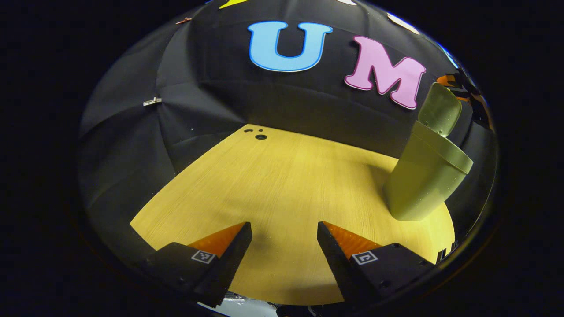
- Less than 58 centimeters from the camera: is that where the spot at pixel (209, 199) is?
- yes
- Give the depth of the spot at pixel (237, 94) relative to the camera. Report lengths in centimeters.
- 56.8 centimeters
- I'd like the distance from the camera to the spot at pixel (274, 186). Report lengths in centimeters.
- 38.0 centimeters
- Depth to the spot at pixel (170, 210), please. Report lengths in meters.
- 0.242 meters
